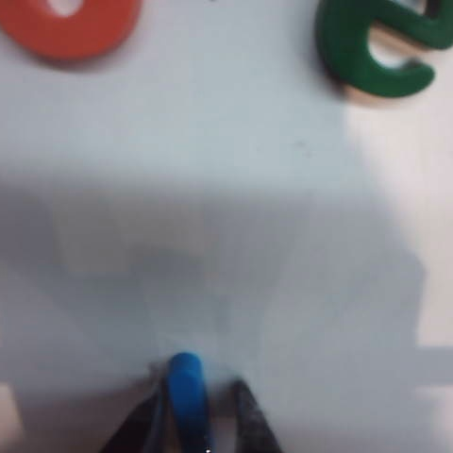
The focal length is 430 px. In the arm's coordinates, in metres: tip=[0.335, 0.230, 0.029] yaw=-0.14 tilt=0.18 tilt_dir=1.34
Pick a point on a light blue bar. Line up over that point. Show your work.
Light blue bar: pixel (186, 387)
Going straight down, the gripper lands at: (199, 392)
Gap right in the image ~ -0.001 m
Gap up in the image ~ 0.012 m
Image right, in the arm's axes = (cos(yaw), sin(yaw)) = (cos(-0.14), sin(-0.14)) = (0.990, -0.140)
Image up, in the arm's axes = (-sin(yaw), cos(yaw)) = (0.140, 0.990)
Move = gap right * image right + gap up * image up = -0.001 * (0.990, -0.140) + 0.012 * (0.140, 0.990) = (0.001, 0.012) m
Target = tip + move = (0.335, 0.230) + (0.001, 0.012) = (0.336, 0.242) m
Distance to move = sqrt(0.001**2 + 0.012**2) = 0.012 m
Lined up to begin with (within 0.02 m)? 0.012 < 0.02, so yes
